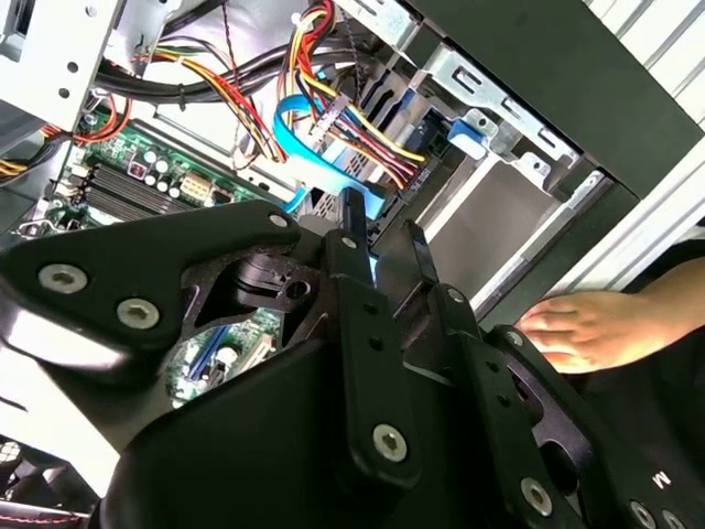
Q: Tell me how far into the scene the spot at (367, 345) sits, measured from the camera. Roughly is fine.
A: Roughly 0.08m from the viewpoint.
Q: Can you tell how far the spot at (433, 435) is from the camera? Roughly is fine.
A: 0.08m, roughly.
Q: What distance separates the spot at (600, 398) from the spot at (367, 345)? Roughly is fine.
A: Around 0.68m.
Q: Compare the depth of the spot at (600, 398) and the spot at (638, 270). Which is farther?
A: The spot at (600, 398) lies farther out.
Q: how far is it the spot at (433, 435) to the spot at (635, 271)
Roughly is fine.
A: I get 0.48m.
Q: For this image, determine the depth of the spot at (466, 360). Roughly is fine.
A: Close to 0.09m.
